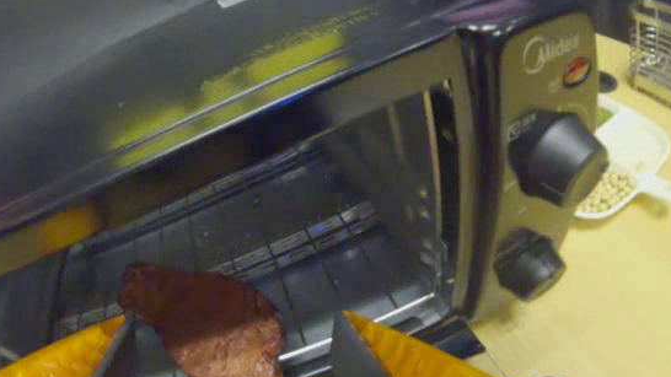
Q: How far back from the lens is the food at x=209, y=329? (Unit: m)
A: 0.172 m
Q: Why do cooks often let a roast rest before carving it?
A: Resting helps the meat hold on to its juices, so less runs out when it's cut.
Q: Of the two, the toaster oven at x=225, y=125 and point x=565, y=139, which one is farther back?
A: Point x=565, y=139
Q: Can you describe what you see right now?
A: A brownish-red piece of what looks like meat is between my orange and grey gripper fingers at the open front of a small oven, with some white dishes on the table to the right.
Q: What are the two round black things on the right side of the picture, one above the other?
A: Control knobs
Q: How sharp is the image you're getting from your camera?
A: It's somewhat soft and grainy, though the main shapes are still easy to make out.
